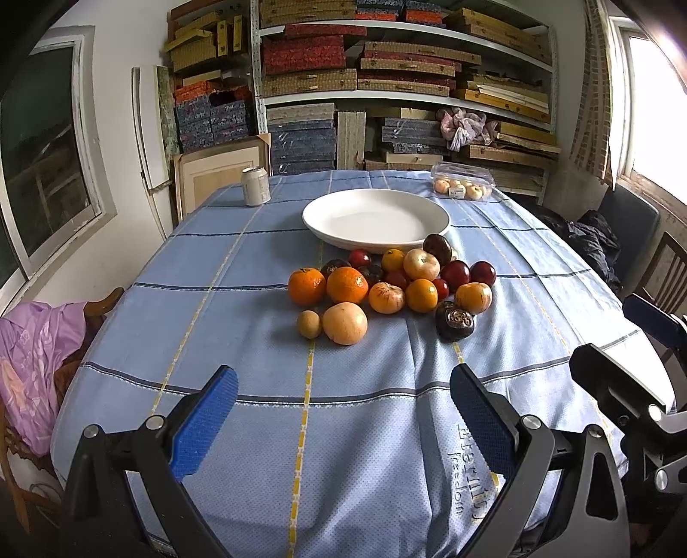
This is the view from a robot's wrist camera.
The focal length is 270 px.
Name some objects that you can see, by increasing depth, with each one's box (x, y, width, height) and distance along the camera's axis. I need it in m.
1. beige round fruit: [322, 302, 46, 44]; 0.257 m
2. beige round fruit: [297, 310, 25, 29]; 0.264 m
3. beige round fruit: [455, 282, 37, 33]; 0.272 m
4. beige round fruit: [368, 282, 37, 32]; 0.282 m
5. orange fruit: [405, 279, 33, 34]; 0.283 m
6. orange fruit: [326, 267, 42, 37]; 0.286 m
7. orange fruit: [288, 268, 38, 38]; 0.295 m
8. beige round fruit: [403, 249, 38, 33]; 0.304 m
9. apple: [432, 278, 18, 24]; 0.305 m
10. apple: [441, 260, 30, 32]; 0.310 m
11. apple: [384, 270, 26, 21]; 0.313 m
12. apple: [470, 261, 26, 26]; 0.313 m
13. orange fruit: [381, 249, 24, 24]; 0.330 m
14. apple: [348, 249, 23, 20]; 0.349 m
15. white oval plate: [302, 189, 148, 65]; 0.475 m
16. white can: [241, 167, 30, 39]; 0.547 m
17. clear plastic fruit container: [431, 162, 64, 39]; 0.625 m

